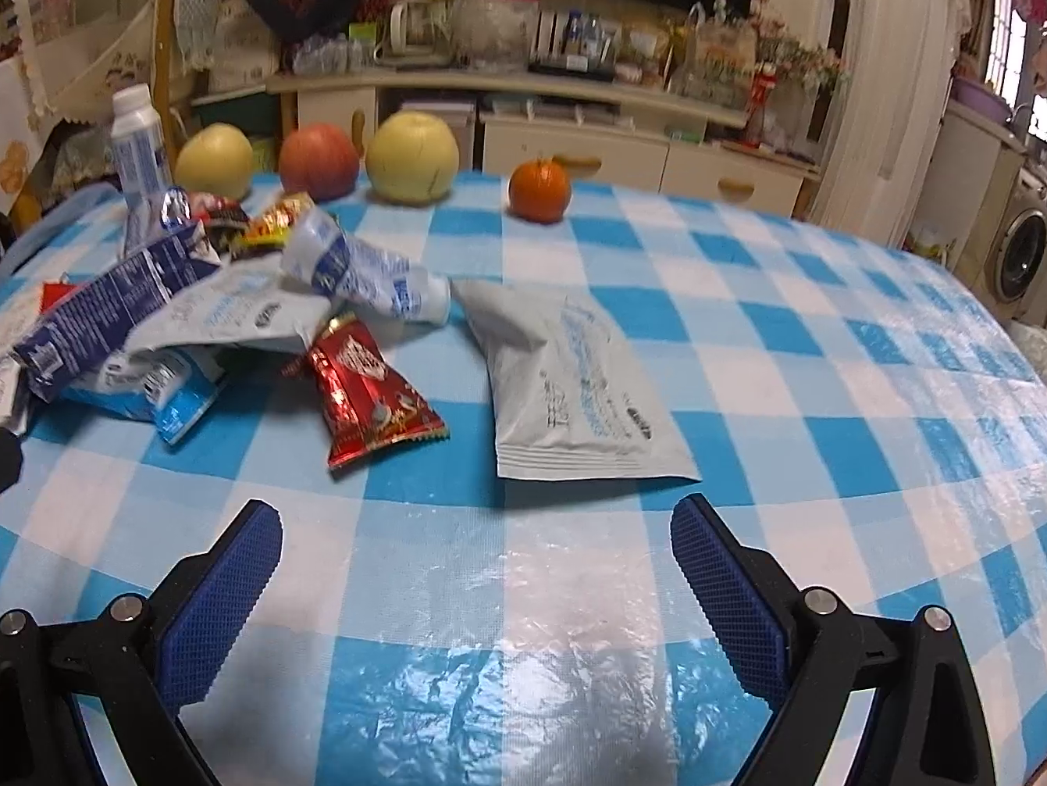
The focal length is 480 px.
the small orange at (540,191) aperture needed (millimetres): 50
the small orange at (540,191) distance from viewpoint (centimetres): 36
